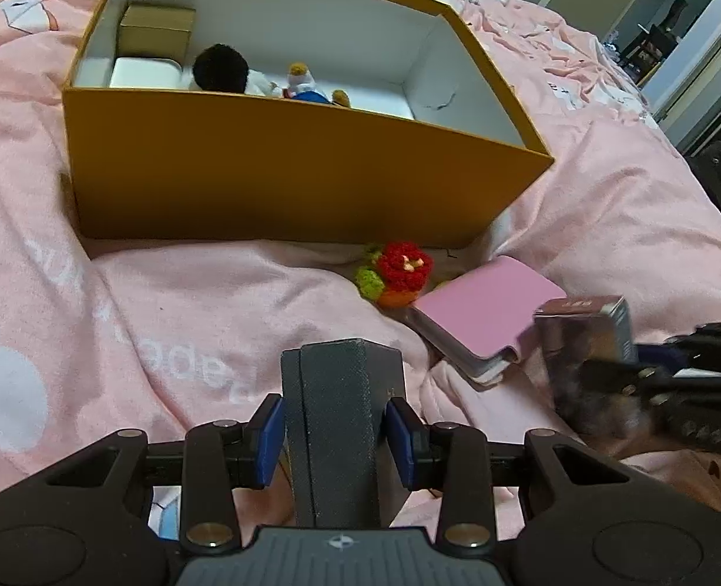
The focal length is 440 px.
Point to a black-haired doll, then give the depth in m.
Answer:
(221, 69), 0.218 m

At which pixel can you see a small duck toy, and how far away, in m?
(304, 83), 0.305 m

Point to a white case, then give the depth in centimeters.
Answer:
(145, 72), 27.8 centimeters

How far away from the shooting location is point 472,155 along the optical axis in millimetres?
255

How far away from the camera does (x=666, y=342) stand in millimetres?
224

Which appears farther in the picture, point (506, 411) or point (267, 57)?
point (267, 57)

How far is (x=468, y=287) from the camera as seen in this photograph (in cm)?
30.4

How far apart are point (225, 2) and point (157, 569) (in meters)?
0.398

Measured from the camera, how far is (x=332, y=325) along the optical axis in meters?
0.250

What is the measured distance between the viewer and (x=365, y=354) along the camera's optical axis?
0.456 ft

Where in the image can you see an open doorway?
[691, 16]

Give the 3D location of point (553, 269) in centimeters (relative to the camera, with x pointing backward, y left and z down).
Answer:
(-31.6, -14.9, -1.9)

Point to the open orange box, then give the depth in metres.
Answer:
[280, 174], 0.233 metres

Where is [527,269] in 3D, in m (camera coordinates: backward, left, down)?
(-0.315, -0.127, -0.018)

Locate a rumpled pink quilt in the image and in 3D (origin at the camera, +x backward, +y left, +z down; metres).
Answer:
(16,204), at (-0.169, 0.174, -0.047)

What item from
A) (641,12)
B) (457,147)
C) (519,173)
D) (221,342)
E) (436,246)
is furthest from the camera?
(641,12)

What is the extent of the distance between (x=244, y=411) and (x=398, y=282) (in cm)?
12.2

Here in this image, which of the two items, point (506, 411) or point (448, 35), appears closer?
point (506, 411)

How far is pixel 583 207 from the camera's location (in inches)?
12.56

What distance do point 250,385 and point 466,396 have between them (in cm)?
13.0

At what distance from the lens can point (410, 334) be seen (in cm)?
28.2

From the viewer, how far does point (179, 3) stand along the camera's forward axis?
11.46 inches

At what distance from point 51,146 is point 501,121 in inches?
12.45
